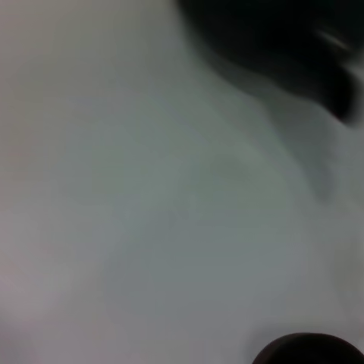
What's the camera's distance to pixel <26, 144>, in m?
~0.213 meters.
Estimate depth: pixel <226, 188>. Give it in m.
~0.223 meters.
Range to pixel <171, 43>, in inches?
~9.4 inches.
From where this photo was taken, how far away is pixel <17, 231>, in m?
~0.203 meters.
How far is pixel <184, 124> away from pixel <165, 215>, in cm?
~4.7 centimeters.
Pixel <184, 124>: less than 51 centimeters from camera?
Yep.
